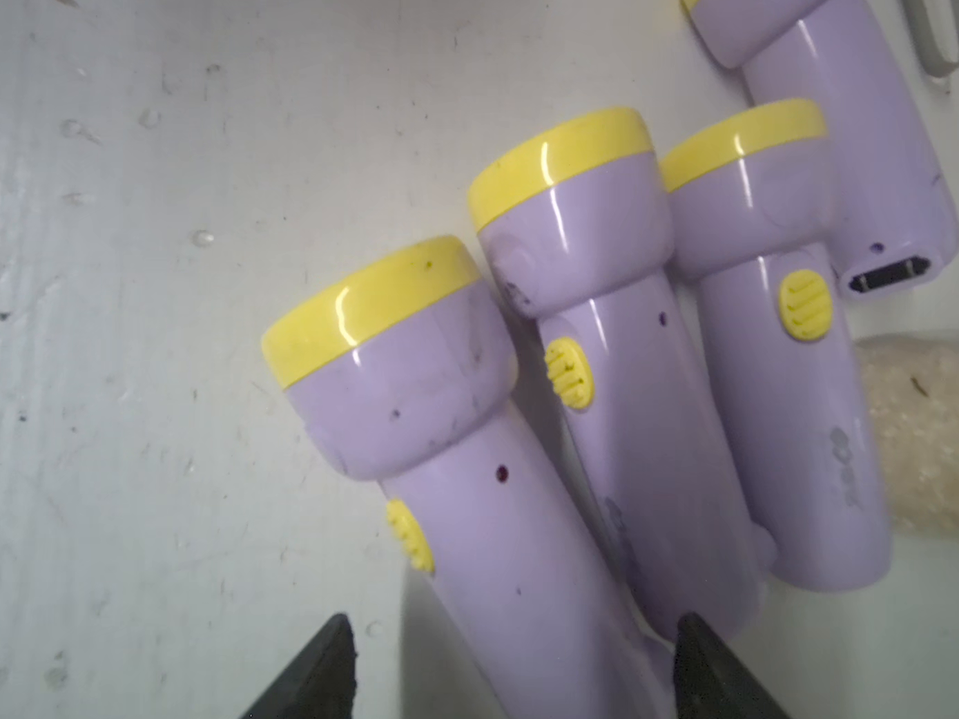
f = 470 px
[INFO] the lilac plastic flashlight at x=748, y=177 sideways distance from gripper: right by 55 mm
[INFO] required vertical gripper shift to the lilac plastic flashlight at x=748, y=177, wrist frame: up by 77 mm
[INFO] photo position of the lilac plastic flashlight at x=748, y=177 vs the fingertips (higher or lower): higher
